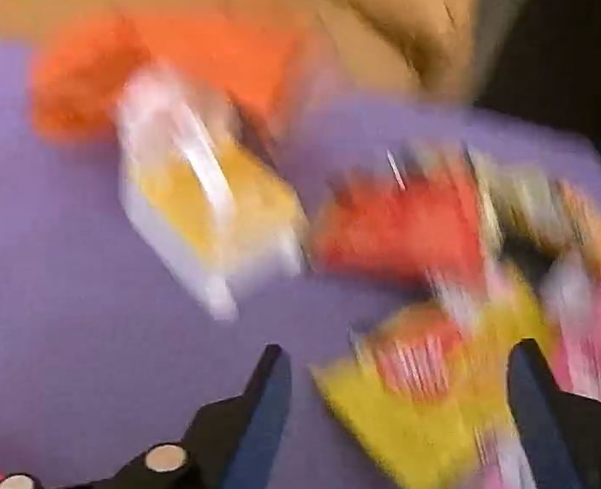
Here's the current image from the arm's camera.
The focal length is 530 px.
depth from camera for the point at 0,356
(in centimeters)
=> about 17.7 cm
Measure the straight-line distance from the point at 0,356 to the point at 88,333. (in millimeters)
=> about 38 mm
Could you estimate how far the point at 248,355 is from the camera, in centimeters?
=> about 20.7 cm
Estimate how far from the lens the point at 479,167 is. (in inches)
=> about 10.9 in
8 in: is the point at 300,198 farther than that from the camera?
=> yes
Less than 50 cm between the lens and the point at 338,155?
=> yes
